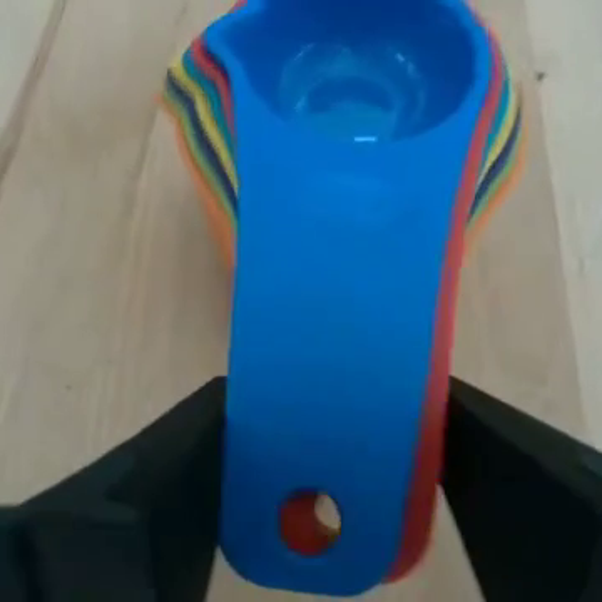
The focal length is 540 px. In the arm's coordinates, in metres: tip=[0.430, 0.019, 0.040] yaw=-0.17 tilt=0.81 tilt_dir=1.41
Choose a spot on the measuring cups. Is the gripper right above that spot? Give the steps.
Measuring cups: pixel (345, 251)
Going straight down, the gripper lands at: (329, 396)
Offset right in the image ≈ 0.001 m
Offset up in the image ≈ 0.014 m
Image right, in the arm's axes = (cos(yaw), sin(yaw)) = (cos(-0.17), sin(-0.17)) = (0.986, -0.169)
Image up, in the arm's axes = (-sin(yaw), cos(yaw)) = (0.169, 0.986)
Move = offset right × image right + offset up × image up = 0.001 × (0.986, -0.169) + 0.014 × (0.169, 0.986) = (0.003, 0.014) m
Target = tip + move = (0.430, 0.019) + (0.003, 0.014) = (0.433, 0.033) m
Length of the move = √(0.003² + 0.014²) = 0.014 m
Lined up (within 0.02 m)? 0.014 < 0.02, so yes
